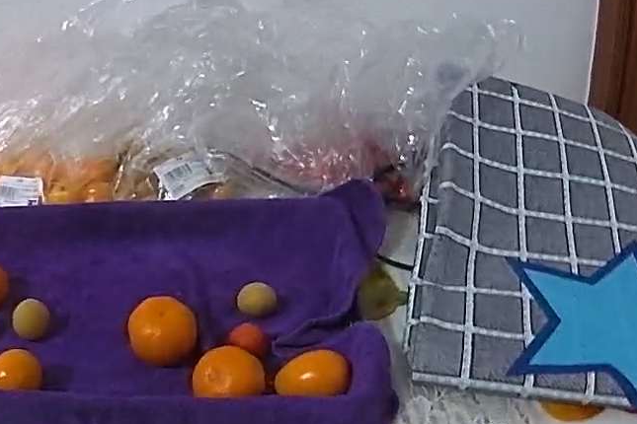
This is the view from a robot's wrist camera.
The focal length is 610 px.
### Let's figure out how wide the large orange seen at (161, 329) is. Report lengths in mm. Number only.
43

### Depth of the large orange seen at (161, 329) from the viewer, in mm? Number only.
363

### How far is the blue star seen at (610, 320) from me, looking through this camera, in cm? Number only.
34.7

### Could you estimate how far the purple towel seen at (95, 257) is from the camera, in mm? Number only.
479

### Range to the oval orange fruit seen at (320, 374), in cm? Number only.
32.7

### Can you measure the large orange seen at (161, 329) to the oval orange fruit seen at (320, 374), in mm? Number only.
100

